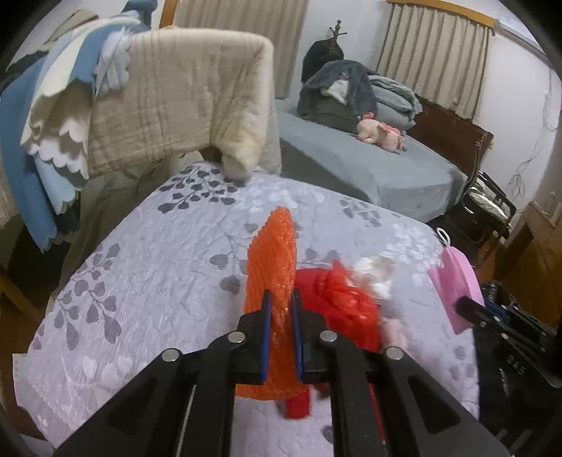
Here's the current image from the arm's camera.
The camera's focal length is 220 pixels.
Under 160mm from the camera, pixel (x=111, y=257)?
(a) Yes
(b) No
b
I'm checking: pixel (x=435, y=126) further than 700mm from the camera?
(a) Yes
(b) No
a
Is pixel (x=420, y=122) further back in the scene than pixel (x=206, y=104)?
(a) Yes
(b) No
a
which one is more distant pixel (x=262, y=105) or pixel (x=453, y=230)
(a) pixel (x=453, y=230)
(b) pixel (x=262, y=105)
a
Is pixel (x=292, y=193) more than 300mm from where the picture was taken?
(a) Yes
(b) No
a
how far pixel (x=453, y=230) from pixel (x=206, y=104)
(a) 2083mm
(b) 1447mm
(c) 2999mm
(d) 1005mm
a
